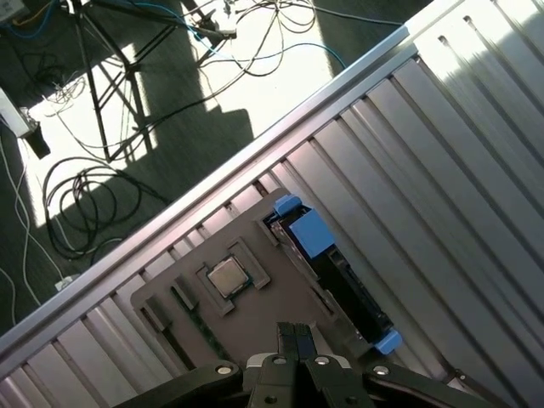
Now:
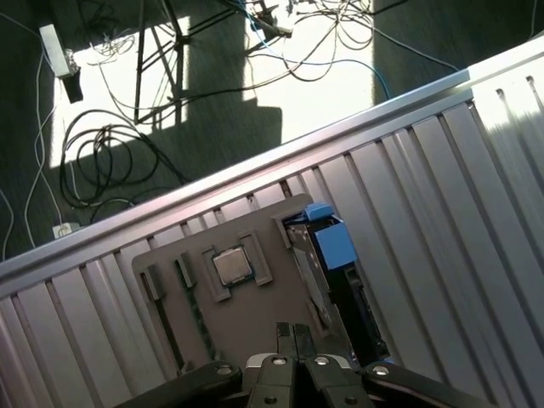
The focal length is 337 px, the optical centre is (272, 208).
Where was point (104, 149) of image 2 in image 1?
[84, 194]
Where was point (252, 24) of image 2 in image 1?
[195, 34]
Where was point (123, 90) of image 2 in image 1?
[87, 132]
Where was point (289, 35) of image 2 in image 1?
[234, 35]
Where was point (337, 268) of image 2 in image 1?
[319, 254]
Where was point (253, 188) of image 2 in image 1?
[229, 196]
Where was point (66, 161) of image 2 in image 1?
[51, 217]
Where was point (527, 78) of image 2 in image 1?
[465, 18]
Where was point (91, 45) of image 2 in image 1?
[44, 97]
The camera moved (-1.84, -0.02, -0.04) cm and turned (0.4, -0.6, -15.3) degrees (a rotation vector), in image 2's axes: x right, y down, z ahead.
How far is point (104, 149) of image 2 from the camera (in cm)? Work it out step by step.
Match in image 1: (84, 194)
Lens distortion: small
Without the rotation = (84, 194) rotated by (-0.4, 0.6, 15.3) degrees = (99, 148)
Parallax in x = 99 - 104 = -5 px, too small to triangulate
Estimated depth ≈ 121.6 cm
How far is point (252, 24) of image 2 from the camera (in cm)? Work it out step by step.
Match in image 1: (195, 34)
Lens distortion: small
Without the rotation = (195, 34) rotated by (-0.4, 0.6, 15.3) degrees = (247, 24)
Parallax in x = 247 - 252 = -5 px, too small to triangulate
Estimated depth ≈ 124.3 cm
